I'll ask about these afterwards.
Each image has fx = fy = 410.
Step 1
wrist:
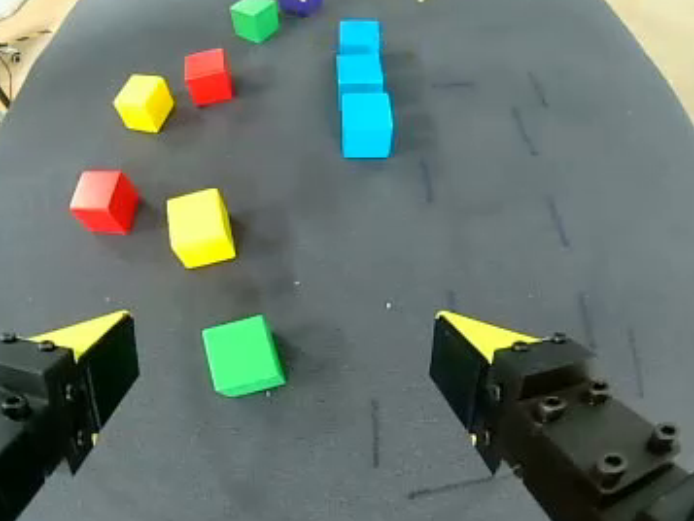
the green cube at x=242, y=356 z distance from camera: 7.0 in
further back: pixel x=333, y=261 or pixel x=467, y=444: pixel x=333, y=261
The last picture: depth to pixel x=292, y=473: 7.3 in
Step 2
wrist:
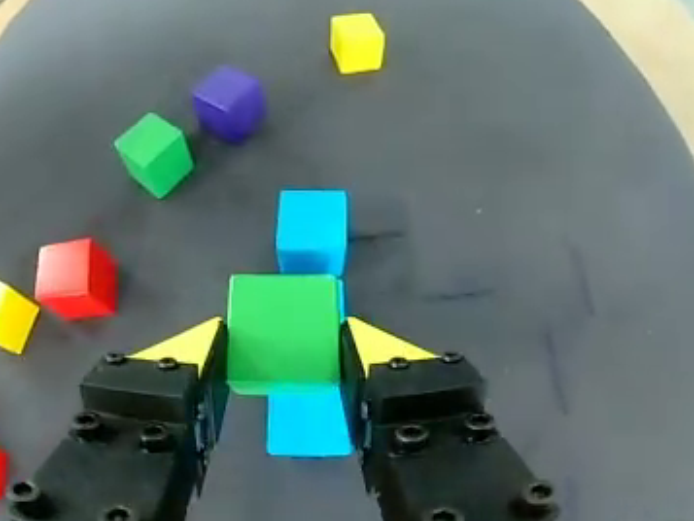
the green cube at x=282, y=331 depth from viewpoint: 4.1 in
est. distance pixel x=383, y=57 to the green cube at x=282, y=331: 9.6 in
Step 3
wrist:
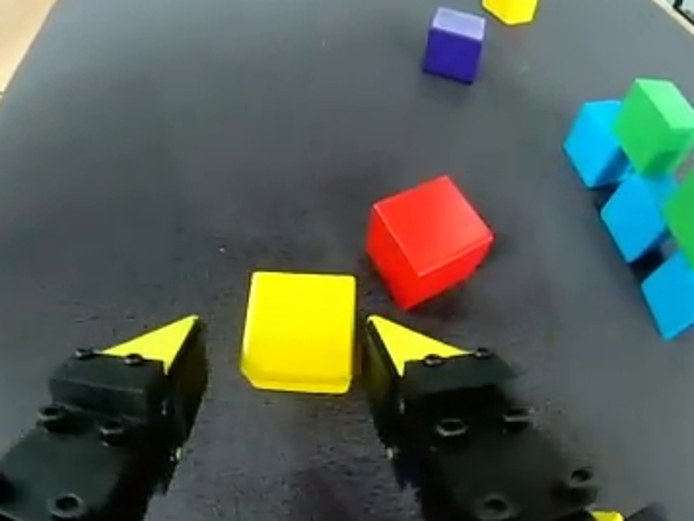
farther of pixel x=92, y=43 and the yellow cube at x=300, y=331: pixel x=92, y=43
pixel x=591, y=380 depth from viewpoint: 5.3 in
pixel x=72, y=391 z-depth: 2.6 in
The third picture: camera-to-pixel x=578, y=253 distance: 6.3 in
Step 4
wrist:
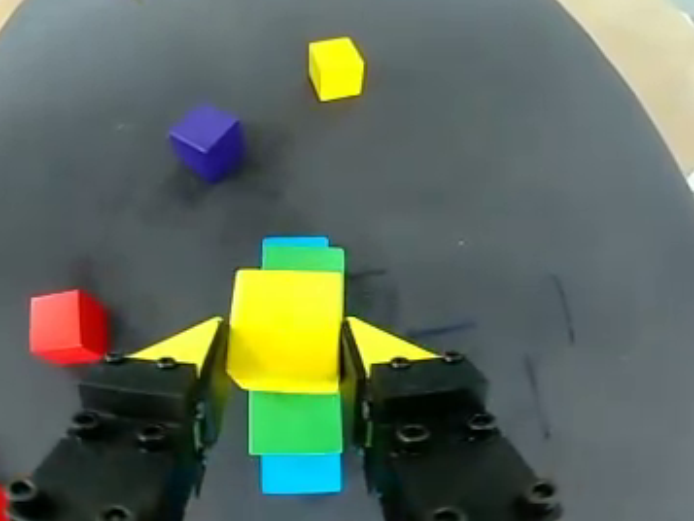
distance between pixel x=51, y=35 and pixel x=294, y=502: 18.1 in
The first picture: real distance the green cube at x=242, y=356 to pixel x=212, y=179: 5.0 in
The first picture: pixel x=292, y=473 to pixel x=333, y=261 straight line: 4.7 in
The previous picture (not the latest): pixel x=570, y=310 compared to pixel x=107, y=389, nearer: pixel x=107, y=389
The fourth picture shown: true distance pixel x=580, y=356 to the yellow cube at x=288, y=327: 7.0 in
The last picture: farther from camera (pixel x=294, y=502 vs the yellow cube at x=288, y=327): pixel x=294, y=502
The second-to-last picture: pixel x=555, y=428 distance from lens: 4.9 in
